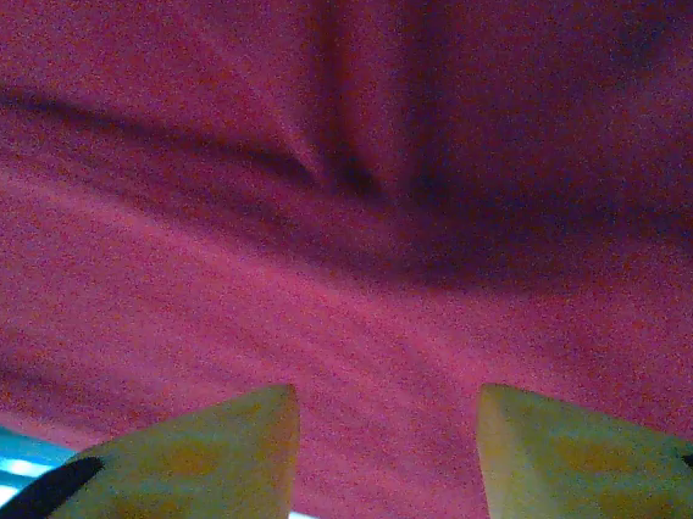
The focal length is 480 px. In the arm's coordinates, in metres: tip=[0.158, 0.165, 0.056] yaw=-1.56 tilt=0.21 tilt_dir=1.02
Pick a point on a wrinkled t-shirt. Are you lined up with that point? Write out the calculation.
Wrinkled t-shirt: pixel (391, 239)
Going straight down, the gripper lands at: (414, 299)
Error right in the image ≈ -0.007 m
Error up in the image ≈ 0.017 m
Image right, in the arm's axes = (cos(yaw), sin(yaw)) = (cos(-1.56), sin(-1.56)) = (0.011, -1.000)
Image up, in the arm's axes = (-sin(yaw), cos(yaw)) = (1.000, 0.011)
Move = error right × image right + error up × image up = -0.007 × (0.011, -1.000) + 0.017 × (1.000, 0.011) = (0.017, 0.007) m
New position = tip + move = (0.158, 0.165) + (0.017, 0.007) = (0.175, 0.172) m
Length of the move = √(0.017² + 0.007²) = 0.018 m
Lined up (within 0.02 m)? 0.018 < 0.02, so yes
